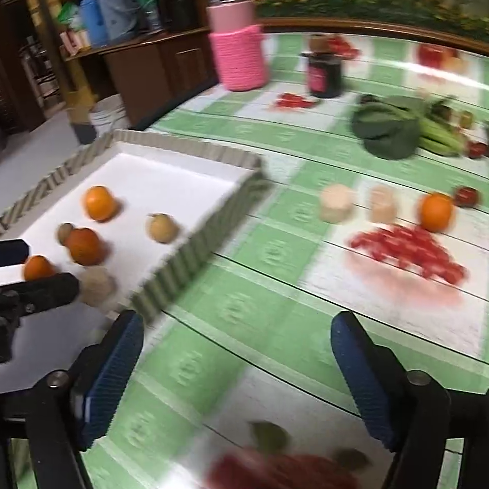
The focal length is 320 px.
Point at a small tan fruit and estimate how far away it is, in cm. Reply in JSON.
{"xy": [162, 228], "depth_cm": 24.3}
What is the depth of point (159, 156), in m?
0.340
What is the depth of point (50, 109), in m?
3.412
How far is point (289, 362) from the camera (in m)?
0.173
